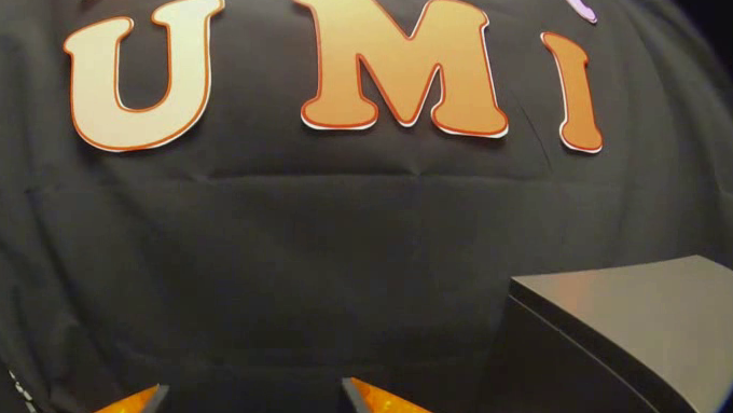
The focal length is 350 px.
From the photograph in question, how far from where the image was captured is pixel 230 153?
1.794ft

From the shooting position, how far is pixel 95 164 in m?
0.50

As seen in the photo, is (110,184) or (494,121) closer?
(110,184)

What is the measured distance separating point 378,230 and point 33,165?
70.3 centimetres

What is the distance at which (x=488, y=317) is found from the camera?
26.18 inches

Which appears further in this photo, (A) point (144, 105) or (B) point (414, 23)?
(B) point (414, 23)

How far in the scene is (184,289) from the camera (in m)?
0.56

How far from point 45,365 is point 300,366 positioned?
0.61 meters

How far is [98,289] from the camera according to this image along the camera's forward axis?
52.6 cm

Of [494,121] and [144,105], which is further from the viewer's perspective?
[494,121]

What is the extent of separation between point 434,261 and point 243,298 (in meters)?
0.35

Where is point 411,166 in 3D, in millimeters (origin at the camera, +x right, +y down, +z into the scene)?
(79, -78, 601)

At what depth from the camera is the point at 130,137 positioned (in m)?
0.51

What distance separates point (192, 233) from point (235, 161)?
163 mm

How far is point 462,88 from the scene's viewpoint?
0.60 metres

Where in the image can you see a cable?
(29,398)

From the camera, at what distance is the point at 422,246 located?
0.62 meters

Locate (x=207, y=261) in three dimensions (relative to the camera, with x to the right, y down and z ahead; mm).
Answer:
(-273, 107, 559)
